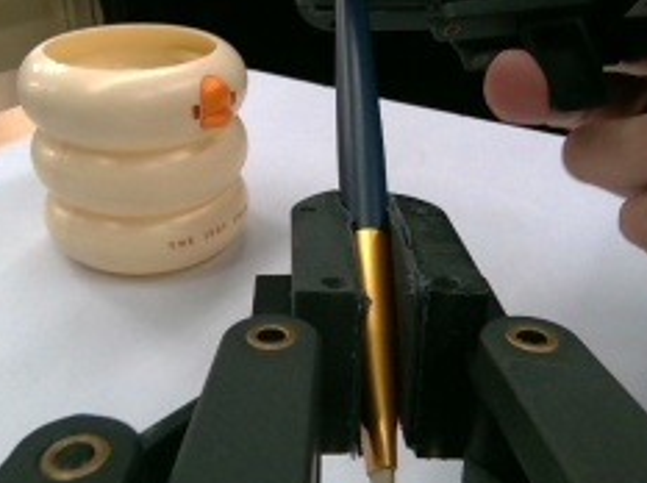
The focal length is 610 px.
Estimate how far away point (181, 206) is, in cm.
27.4
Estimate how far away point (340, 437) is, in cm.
8.3
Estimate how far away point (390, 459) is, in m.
0.09
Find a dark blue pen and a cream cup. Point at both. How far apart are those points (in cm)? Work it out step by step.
Dark blue pen: pixel (359, 154), depth: about 11.2 cm
Cream cup: pixel (134, 145), depth: about 25.2 cm
Difference in the image plane: about 8.4 cm
Depth difference = 25.2 - 11.2 = 14.0 cm
Total distance = sqrt(difference in the image plane^2 + depth difference^2) = sqrt(8.4^2 + 14.0^2) = 16.3 cm
